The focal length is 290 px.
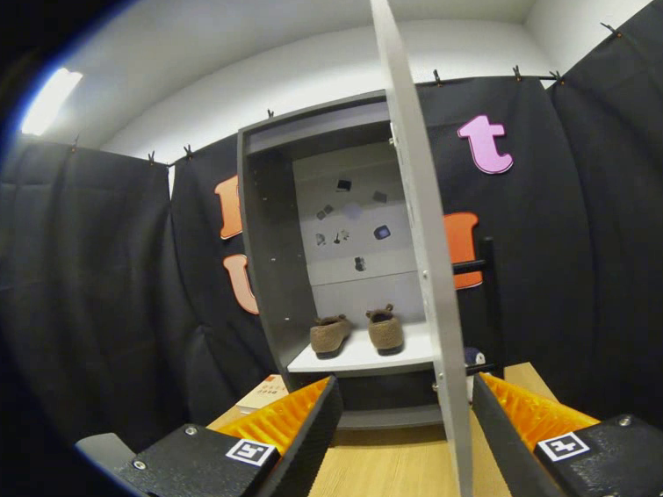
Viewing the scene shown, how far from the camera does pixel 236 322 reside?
116.0 cm

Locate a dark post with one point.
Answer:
[492,303]

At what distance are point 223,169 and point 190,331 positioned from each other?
848 millimetres

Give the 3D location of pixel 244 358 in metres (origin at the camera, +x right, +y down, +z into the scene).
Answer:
(-0.411, 0.539, 1.153)

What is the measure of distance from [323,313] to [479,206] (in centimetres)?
61.8

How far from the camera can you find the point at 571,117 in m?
0.682

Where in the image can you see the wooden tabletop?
(395, 478)

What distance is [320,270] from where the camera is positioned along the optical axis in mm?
830

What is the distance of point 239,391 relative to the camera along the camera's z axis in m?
1.157

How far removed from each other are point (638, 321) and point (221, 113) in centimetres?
212.8

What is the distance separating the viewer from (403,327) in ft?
2.365

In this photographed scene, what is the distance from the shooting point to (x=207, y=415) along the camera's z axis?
1042mm

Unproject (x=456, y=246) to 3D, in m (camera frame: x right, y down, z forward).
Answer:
(0.385, -0.010, 0.836)

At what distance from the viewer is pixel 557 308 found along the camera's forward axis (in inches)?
28.49

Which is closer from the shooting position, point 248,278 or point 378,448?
point 378,448

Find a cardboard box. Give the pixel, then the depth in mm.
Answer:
[265, 392], 795 mm

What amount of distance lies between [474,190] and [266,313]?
0.739m

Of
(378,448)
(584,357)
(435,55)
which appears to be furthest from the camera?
(435,55)

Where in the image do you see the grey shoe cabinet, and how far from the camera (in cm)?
(272,241), 67.7 cm

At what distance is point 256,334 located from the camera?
1.124m
